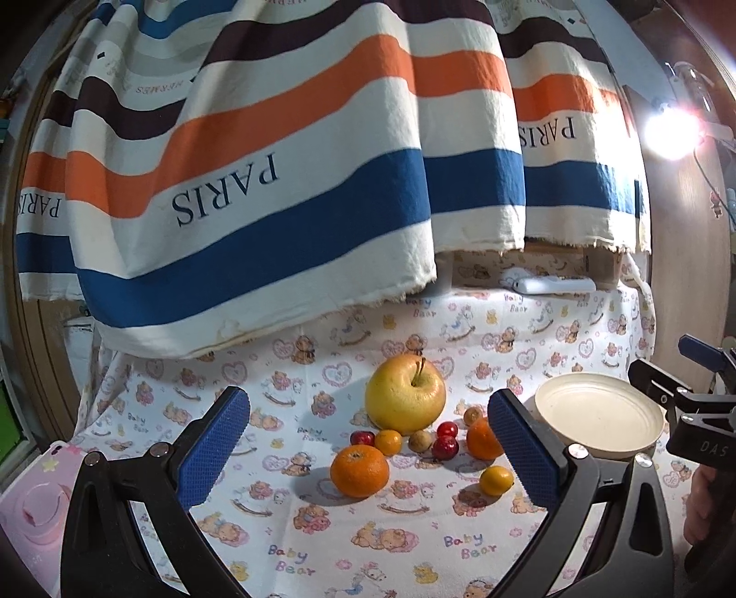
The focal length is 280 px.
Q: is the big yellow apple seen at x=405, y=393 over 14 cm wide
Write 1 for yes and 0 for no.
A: 0
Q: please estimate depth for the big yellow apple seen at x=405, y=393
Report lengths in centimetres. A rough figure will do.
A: The depth is 27 cm.
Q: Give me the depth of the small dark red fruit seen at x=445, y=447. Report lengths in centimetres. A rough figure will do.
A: I'd estimate 25 cm.
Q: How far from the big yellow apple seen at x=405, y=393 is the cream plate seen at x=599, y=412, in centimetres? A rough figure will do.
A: My estimate is 27 cm.
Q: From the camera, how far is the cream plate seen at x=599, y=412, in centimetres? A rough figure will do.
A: I'd estimate 25 cm.
